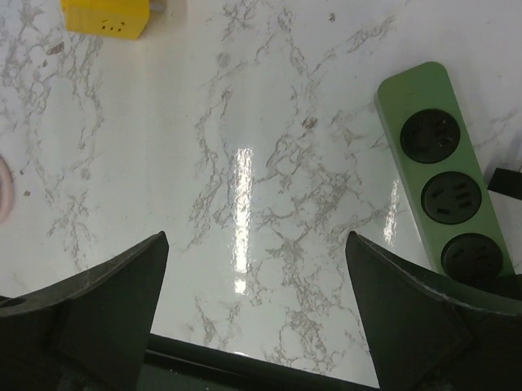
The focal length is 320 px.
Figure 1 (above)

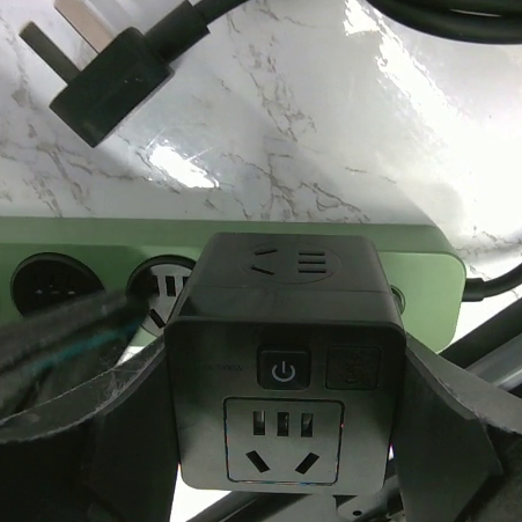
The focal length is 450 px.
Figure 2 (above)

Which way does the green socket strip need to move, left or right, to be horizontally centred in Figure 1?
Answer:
Left.
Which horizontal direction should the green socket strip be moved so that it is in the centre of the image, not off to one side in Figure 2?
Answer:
Left.
